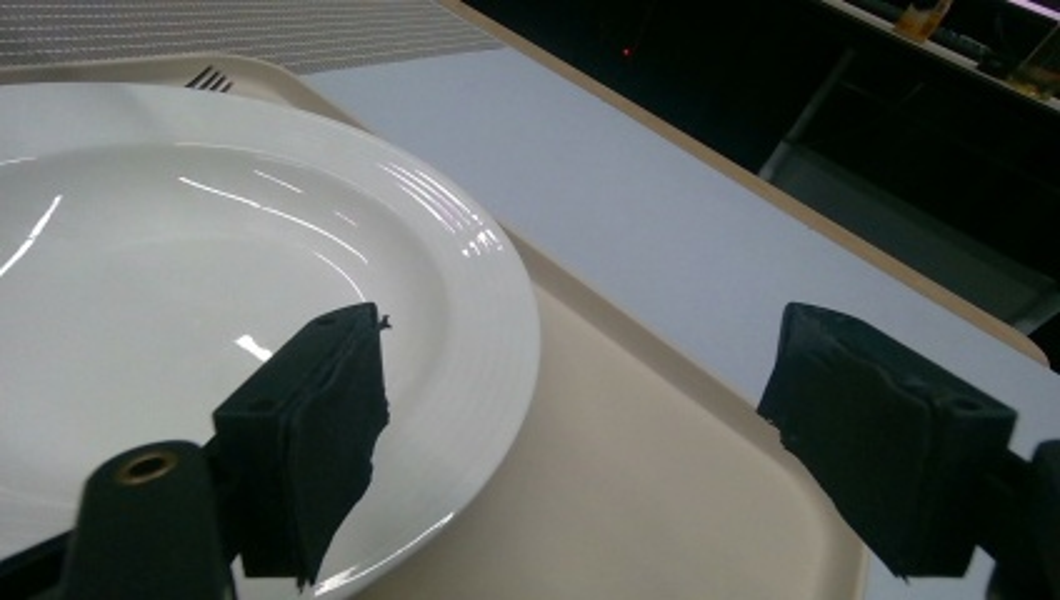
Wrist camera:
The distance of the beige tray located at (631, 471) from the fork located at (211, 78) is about 27.5 cm.
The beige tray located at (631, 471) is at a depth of 19.5 cm.
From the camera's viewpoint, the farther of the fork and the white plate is the fork.
